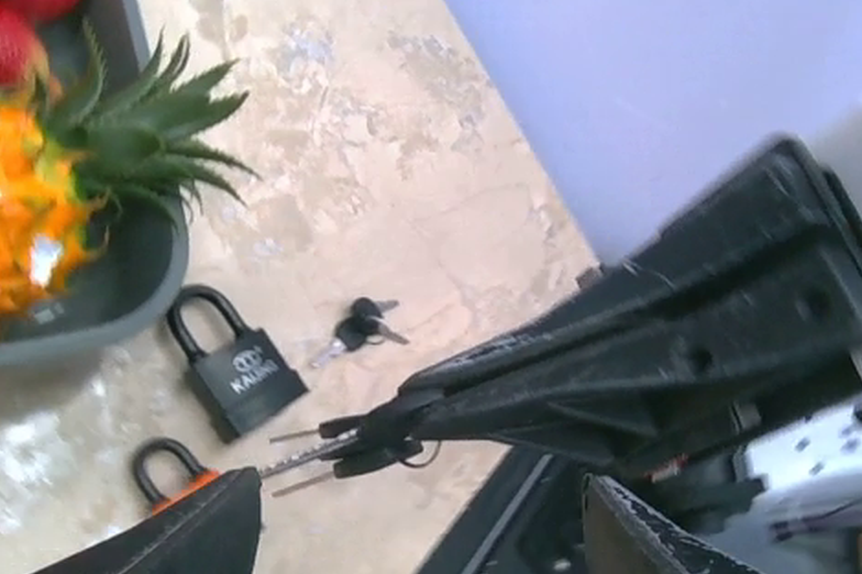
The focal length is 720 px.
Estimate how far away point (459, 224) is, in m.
0.612
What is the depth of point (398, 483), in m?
0.480
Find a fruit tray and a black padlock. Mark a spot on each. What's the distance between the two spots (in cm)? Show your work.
Fruit tray: pixel (118, 294), depth ~ 36.4 cm
Black padlock: pixel (244, 384), depth ~ 39.1 cm
Offset in the image plane ~ 7.4 cm
Depth offset = 39.1 - 36.4 = 2.7 cm
Straight-line distance = sqrt(offset in the image plane**2 + depth offset**2) = sqrt(7.4**2 + 2.7**2) = 7.9 cm
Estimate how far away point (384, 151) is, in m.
0.573
